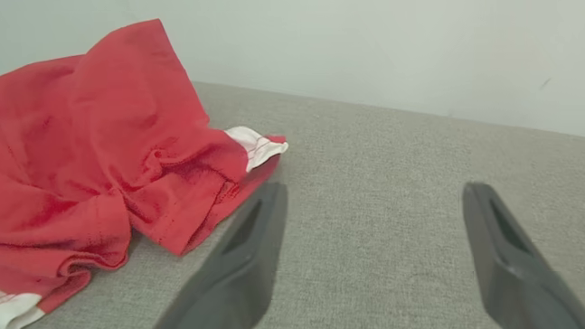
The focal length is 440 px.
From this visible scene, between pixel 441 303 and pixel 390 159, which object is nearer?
pixel 441 303

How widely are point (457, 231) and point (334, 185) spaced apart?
9.0 cm

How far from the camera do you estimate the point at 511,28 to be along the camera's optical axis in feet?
1.834

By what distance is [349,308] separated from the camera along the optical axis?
0.218 meters

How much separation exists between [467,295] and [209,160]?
183 mm

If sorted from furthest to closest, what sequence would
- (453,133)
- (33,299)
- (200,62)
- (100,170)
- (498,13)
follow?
(200,62) → (498,13) → (453,133) → (100,170) → (33,299)

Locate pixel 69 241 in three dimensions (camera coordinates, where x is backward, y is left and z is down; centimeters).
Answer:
(-23.0, 10.8, 3.8)

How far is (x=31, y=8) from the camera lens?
0.676m

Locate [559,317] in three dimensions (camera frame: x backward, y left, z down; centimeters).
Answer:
(-6.2, -4.2, 2.4)

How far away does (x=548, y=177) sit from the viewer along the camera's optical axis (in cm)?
32.8

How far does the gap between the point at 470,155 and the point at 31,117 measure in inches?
12.93

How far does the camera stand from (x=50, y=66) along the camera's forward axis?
0.365m

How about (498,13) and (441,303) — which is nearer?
(441,303)

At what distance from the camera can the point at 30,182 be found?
271 millimetres

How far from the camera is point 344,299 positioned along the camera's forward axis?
22.1 centimetres

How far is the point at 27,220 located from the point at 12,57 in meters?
0.593

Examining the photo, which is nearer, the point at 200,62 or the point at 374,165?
the point at 374,165

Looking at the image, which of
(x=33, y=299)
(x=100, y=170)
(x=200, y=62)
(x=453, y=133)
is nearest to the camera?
(x=33, y=299)

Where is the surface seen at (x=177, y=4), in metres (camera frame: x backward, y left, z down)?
(-0.633, 0.152, -0.220)

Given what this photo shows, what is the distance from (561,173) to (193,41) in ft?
1.695

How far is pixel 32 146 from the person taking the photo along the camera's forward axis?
0.300 meters

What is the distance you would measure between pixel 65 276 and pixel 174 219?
57 millimetres

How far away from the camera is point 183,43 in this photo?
2.164 feet
